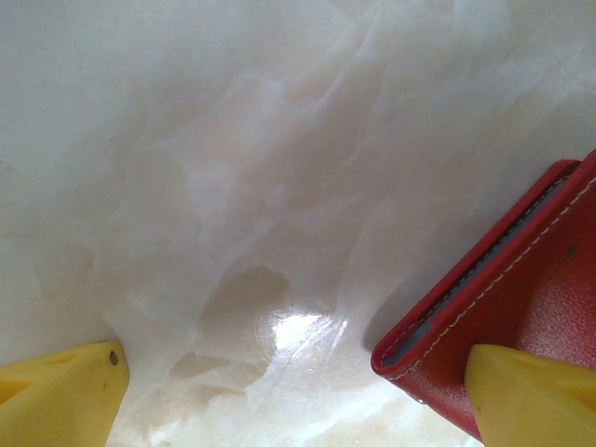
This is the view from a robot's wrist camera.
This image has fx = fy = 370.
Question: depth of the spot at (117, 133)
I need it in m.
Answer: 0.076

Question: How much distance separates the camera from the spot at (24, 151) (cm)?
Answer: 7.5

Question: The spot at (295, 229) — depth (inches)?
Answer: 3.5

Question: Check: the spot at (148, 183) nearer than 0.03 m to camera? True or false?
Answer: false

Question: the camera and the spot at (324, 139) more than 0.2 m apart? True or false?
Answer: false

